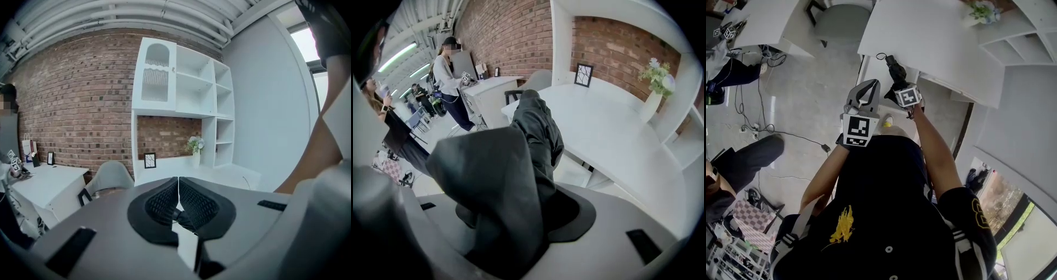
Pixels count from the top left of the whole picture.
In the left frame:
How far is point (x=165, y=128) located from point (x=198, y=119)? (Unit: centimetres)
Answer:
approximately 42.7 centimetres
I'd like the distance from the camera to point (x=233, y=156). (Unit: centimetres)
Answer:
approximately 103.7 centimetres
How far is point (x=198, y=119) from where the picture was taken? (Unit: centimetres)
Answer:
approximately 102.8 centimetres
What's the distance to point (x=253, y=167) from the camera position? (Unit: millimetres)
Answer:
approximately 861 millimetres
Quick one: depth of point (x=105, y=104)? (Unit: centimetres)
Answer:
approximately 66.9 centimetres
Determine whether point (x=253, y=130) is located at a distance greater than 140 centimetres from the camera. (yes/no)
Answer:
no
